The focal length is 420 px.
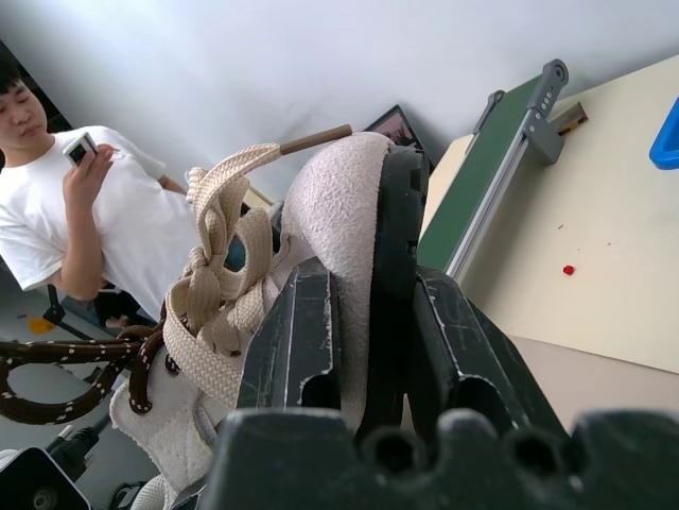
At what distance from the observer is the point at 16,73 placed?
3.016ft

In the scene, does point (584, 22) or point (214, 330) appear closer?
point (214, 330)

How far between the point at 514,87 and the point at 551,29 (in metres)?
0.116

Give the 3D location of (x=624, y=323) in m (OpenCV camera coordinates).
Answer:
(0.231, 0.056, 0.334)

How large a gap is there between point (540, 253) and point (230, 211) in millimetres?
437

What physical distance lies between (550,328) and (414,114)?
24.66 inches

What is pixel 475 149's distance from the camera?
590 mm

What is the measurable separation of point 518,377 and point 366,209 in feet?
0.144

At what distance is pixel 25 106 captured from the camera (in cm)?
93.1

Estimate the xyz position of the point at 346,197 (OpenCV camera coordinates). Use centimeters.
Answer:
(0.2, -1.2, 9.2)

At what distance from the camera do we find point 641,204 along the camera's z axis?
15.60 inches

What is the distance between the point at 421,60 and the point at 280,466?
81.2 centimetres

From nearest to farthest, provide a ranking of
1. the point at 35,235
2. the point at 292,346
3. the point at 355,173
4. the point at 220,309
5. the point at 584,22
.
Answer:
the point at 292,346, the point at 355,173, the point at 220,309, the point at 584,22, the point at 35,235

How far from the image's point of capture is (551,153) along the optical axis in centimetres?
53.5

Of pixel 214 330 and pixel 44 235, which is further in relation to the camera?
pixel 44 235

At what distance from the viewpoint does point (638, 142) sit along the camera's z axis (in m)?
0.448

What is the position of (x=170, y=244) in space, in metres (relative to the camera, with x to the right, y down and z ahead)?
(-0.415, -0.022, 1.051)

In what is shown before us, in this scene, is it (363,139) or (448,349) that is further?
(363,139)

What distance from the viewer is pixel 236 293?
0.115 m

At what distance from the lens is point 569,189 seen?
1.599 feet

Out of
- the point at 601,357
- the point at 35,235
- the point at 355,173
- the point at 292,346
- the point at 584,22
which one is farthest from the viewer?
the point at 35,235

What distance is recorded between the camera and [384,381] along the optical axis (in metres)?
0.088

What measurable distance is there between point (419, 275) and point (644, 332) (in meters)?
0.319
